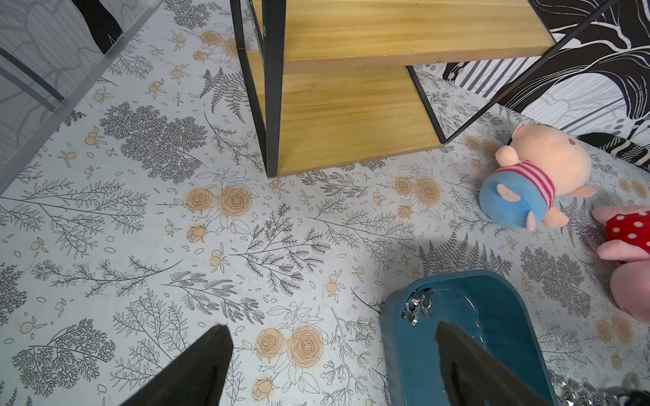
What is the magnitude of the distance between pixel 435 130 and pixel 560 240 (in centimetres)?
26.7

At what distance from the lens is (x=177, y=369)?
0.232 feet

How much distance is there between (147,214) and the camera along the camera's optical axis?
256 millimetres

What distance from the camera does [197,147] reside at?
291mm

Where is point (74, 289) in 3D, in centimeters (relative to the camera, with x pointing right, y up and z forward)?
(-24.7, -7.9, 22.3)

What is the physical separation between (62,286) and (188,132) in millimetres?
194

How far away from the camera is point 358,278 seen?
0.938 ft

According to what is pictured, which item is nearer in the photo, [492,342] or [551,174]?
[492,342]

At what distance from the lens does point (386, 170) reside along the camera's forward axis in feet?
1.128

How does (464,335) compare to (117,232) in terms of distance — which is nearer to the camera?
(464,335)

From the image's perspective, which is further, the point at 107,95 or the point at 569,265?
the point at 569,265

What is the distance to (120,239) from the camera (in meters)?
0.244

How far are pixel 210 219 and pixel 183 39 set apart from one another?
0.854 feet

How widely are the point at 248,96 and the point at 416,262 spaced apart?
321 mm

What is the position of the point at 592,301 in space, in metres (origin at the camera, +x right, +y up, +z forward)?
(0.411, -0.142, 0.355)

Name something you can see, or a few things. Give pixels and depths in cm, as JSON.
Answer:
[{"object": "box", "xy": [493, 317], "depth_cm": 28.3}]

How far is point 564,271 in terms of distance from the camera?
14.18 inches

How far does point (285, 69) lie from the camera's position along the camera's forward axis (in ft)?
0.497
